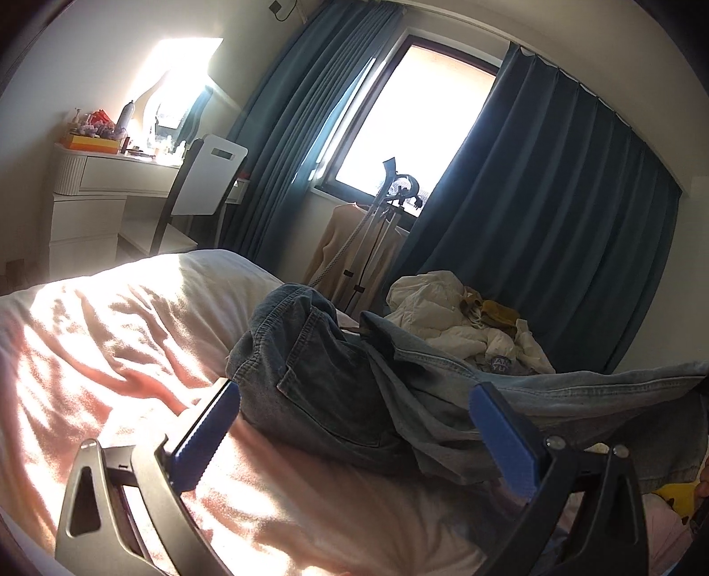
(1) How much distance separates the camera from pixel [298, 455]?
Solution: 23.0 centimetres.
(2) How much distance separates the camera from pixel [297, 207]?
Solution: 155.0 centimetres.
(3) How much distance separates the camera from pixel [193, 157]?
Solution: 75.7 centimetres.
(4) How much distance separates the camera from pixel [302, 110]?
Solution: 137.2 centimetres.
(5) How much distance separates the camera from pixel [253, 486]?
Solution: 17.3 centimetres.
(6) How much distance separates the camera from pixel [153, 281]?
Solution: 32.2 centimetres.
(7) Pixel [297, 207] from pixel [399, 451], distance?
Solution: 150.3 centimetres.
